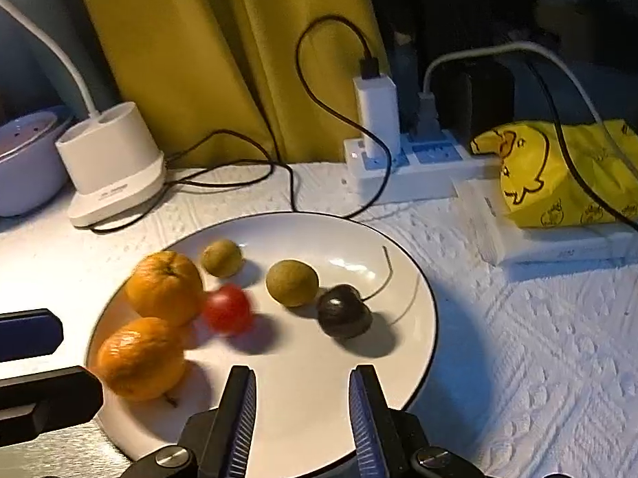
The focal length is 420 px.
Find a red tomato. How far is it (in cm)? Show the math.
Pixel: (229, 311)
Endpoints: (216, 289), (239, 333)
Span in the image = √((239 - 216)² + (333 - 289)²) = 50 px
Actual span ≈ 2.5 cm
Depth = focal length · actual span / span in the image = 420 · 2.5 / 50 = 21.0 cm
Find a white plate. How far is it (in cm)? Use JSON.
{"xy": [301, 433], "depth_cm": 17.6}
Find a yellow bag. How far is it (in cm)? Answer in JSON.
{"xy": [542, 194], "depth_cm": 21.6}
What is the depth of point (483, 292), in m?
0.227
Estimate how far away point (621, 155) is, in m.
0.200
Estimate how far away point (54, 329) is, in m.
0.145
